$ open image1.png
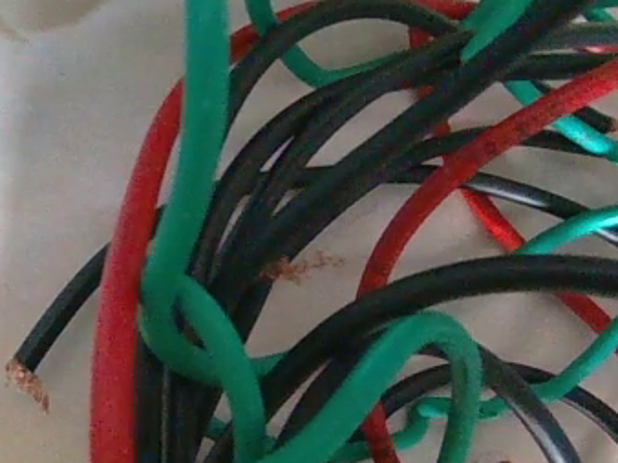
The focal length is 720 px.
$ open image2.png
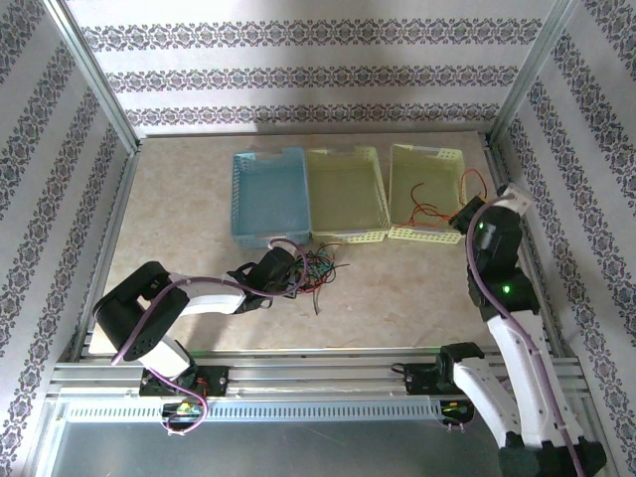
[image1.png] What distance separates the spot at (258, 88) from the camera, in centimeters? 11.3
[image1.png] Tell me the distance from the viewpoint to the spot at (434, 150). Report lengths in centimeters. 10.6
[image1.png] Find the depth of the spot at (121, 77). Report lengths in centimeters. 10.5
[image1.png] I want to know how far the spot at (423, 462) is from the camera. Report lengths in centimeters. 10.9
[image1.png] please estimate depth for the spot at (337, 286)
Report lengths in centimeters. 11.0
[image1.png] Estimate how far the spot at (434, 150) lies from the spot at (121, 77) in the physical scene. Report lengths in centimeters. 4.7
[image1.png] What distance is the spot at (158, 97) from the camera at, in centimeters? 10.7
